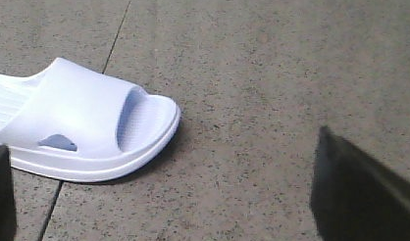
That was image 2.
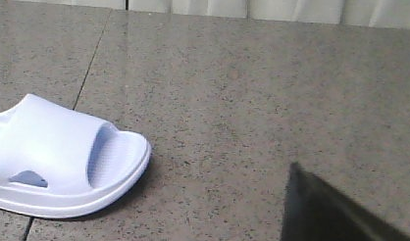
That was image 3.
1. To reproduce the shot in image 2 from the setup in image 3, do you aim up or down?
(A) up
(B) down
B
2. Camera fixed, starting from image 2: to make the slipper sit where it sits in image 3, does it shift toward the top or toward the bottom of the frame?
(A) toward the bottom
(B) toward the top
A
